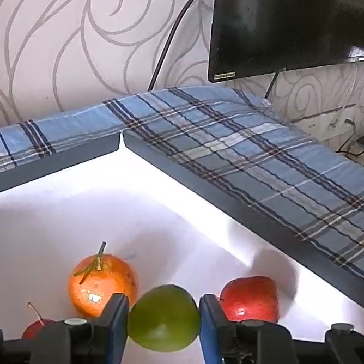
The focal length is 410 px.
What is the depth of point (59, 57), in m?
0.530
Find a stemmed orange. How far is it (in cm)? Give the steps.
Location: (102, 281)
Edge pixels: (73, 307), (129, 265)
Size in the image = sqrt((129 - 73)**2 + (307 - 265)**2) = 70 px
Actual size ~ 3.8 cm
Depth = focal length * actual size / size in the image = 410 * 3.8 / 70 = 22.3 cm
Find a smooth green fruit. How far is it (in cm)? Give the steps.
Location: (162, 317)
Edge pixels: (163, 285), (163, 352)
Size in the image = 352 - 285 = 67 px
Actual size ~ 2.5 cm
Depth = focal length * actual size / size in the image = 410 * 2.5 / 67 = 15.3 cm
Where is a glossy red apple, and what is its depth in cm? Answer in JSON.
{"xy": [249, 299], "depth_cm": 20.4}
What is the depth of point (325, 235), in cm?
29.9
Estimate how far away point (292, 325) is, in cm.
22.4
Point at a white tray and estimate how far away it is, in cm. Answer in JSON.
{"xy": [33, 243], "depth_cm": 27.1}
